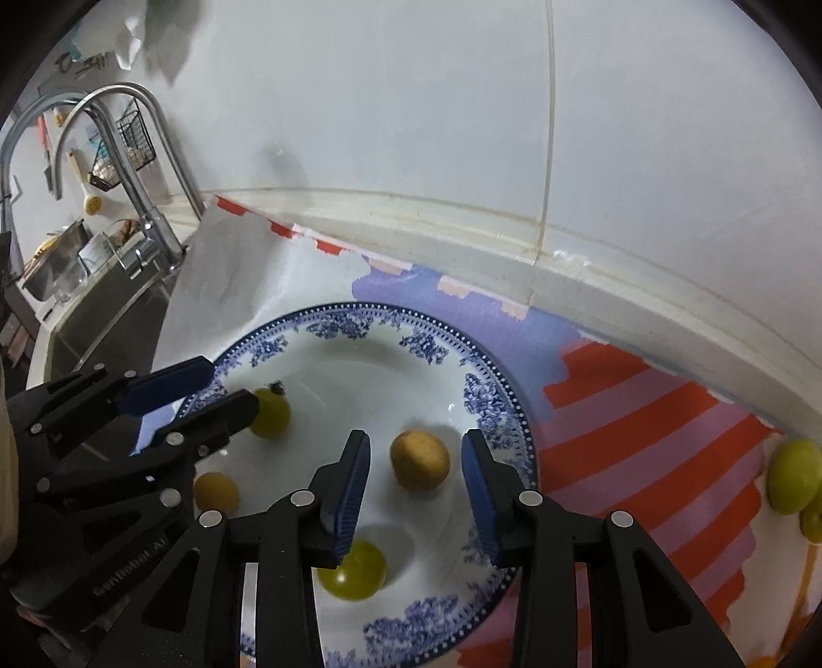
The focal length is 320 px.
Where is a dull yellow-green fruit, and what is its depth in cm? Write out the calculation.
Position in the image: (421, 460)
Opposite edges: (393, 467), (448, 453)
Apparent size = sqrt((448 - 393)**2 + (467 - 453)**2) = 57 px
Physical size ~ 2.3 cm
Distance from the camera = focal length * physical size / apparent size = 320 * 2.3 / 57 = 12.9 cm
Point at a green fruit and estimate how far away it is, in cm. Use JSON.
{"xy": [358, 578], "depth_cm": 10.0}
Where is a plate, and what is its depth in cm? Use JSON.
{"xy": [384, 369], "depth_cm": 18.1}
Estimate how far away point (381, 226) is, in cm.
21.5
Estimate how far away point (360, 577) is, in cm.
10.0
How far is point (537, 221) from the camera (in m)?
0.16
